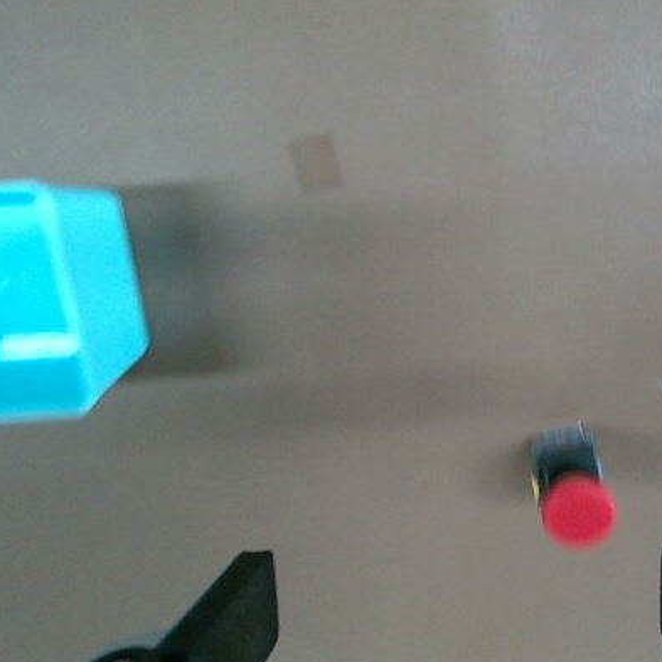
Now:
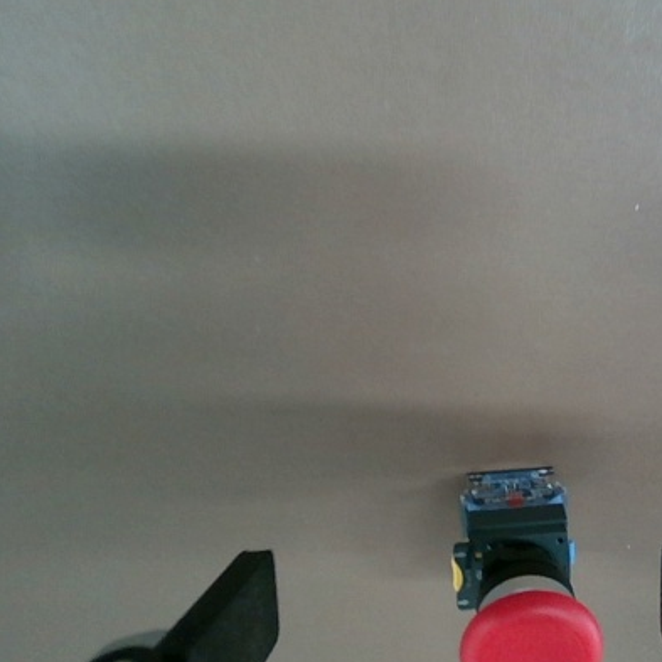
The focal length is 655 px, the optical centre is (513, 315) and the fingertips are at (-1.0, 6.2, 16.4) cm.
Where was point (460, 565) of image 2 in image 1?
[536, 479]
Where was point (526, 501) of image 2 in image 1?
[570, 445]
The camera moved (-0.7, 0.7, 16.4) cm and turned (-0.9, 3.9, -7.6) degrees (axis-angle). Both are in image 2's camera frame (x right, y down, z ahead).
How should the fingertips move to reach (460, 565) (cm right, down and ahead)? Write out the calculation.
In image 1: (536, 479)
Lens distortion: small
Without the rotation = (536, 479) rotated by (0.9, -3.9, 7.6) degrees = (470, 467)
Disparity in y = 467 - 565 = -98 px
Pixels from centre = 467 - 315 = 152 px
Depth = (focal length * move down - pixels from centre * move ahead) / disparity = (655 * 0.7 - 152 * 16.4) / (-98) = (458.5 - 2492.8) / (-98) = -2034.3 / (-98) = 20.8 cm
Right of the camera = (x - centre x) * depth / focal length = (460 - 513) * 20.8 / 655 = -1.7 cm
Down from the camera = (y - centre y) * depth / focal length = (565 - 315) * 20.8 / 655 = 7.9 cm
From the fingertips = (right, down, depth) - fingertips = (-1.7, 7.9, 20.8) - (-1.0, 6.2, 16.4) = (-0.7, 1.7, 4.4) cm
Would closing now pinch that exact spot? no
